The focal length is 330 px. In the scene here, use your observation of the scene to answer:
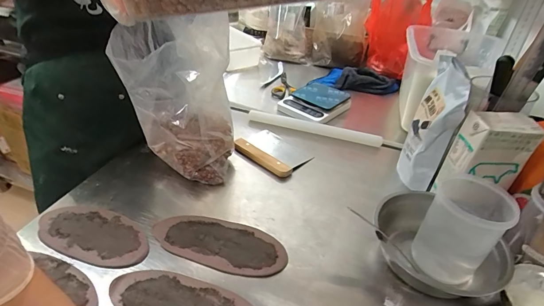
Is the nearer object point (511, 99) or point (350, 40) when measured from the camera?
point (511, 99)

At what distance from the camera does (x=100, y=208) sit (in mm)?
551

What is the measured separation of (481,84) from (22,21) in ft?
2.65

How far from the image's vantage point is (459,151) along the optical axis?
0.52 m

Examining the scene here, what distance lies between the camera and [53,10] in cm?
52.9

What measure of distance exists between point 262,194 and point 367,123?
0.40m

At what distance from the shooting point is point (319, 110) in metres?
0.82

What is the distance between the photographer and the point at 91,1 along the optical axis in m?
0.52

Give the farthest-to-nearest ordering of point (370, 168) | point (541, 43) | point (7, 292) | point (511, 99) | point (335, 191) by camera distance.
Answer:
point (370, 168) > point (335, 191) > point (511, 99) > point (541, 43) > point (7, 292)

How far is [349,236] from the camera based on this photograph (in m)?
0.54

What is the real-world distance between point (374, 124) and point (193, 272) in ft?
1.94

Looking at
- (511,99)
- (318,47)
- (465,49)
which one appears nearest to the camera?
(511,99)

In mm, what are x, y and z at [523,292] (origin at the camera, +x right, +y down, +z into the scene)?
(343, 189, 443)

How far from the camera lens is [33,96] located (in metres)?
0.59

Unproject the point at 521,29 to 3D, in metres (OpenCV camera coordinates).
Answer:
(0.400, -0.198, 0.521)

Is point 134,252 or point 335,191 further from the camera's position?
point 335,191

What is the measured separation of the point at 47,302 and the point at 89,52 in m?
0.45

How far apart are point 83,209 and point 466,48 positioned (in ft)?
3.19

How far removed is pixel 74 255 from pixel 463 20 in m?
1.07

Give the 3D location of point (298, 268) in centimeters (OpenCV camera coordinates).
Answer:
(4.0, 17.4, 48.9)

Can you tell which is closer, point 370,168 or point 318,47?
point 370,168

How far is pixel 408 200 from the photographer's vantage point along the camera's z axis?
1.809ft

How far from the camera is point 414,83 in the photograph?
2.540 ft
